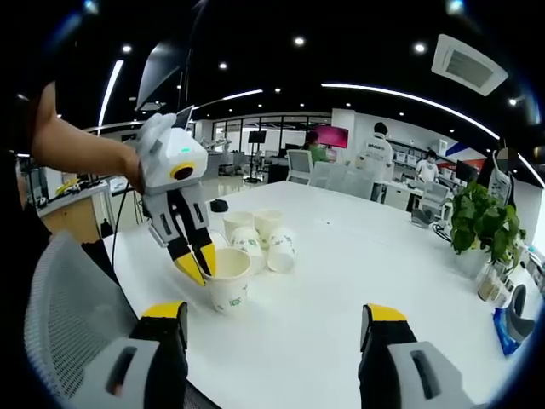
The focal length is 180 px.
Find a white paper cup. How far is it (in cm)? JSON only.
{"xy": [281, 260], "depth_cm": 34.8}
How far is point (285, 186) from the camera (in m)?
1.181
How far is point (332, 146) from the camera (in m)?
3.002
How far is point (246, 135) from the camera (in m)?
5.123
